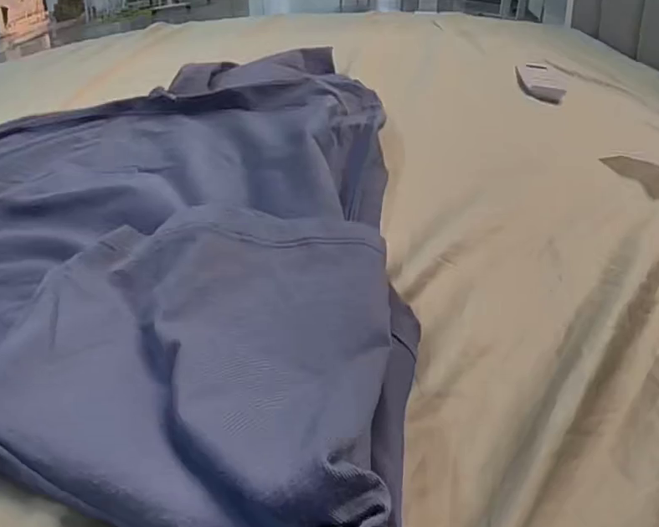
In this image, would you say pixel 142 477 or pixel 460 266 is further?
pixel 460 266

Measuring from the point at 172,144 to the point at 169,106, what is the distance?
0.096m

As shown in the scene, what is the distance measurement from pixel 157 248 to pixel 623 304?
0.237 meters

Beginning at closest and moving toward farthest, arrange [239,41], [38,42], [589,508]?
[589,508], [239,41], [38,42]

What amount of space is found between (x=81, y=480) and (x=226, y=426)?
59 mm

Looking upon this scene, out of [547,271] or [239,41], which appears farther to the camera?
[239,41]

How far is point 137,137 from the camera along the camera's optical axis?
1.253 ft

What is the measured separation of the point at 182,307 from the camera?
0.183 m

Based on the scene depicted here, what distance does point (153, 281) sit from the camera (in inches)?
7.97

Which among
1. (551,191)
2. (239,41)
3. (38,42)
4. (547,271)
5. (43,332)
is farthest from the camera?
(38,42)

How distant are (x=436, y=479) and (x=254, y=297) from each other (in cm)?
9.7

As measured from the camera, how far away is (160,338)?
0.174 meters

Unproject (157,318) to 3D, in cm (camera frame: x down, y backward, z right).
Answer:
(2.1, -18.2, -6.9)

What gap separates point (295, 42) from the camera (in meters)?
0.686

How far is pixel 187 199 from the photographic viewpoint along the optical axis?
0.283 meters

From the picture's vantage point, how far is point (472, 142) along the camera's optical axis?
375 mm

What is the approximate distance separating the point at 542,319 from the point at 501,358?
35mm

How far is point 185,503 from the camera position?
13.4 centimetres

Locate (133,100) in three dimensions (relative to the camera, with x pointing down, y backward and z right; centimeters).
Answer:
(-16.5, -43.7, -19.4)

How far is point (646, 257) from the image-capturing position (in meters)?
0.252

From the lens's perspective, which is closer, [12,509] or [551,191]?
[12,509]

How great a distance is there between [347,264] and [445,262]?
7.6cm

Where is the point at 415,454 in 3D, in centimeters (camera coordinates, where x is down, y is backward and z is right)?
(6.9, -16.1, 3.1)
